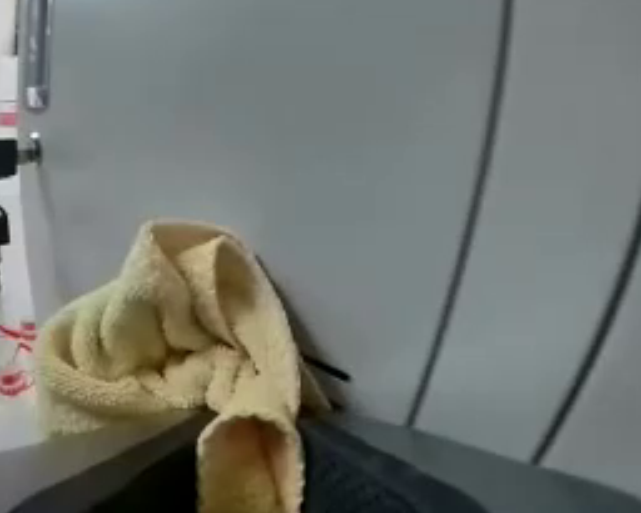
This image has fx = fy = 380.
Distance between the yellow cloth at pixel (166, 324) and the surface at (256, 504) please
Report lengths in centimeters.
They're about 5.7 centimeters apart.
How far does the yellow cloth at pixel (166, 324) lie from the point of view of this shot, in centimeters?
I'd say 10.8 centimeters.
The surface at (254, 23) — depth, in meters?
That's 0.089 meters.
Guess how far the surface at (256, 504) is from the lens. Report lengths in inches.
Looks like 3.5 inches.
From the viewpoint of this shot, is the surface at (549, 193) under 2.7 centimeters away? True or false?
false
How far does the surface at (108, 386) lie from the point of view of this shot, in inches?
Estimated at 4.2 inches.
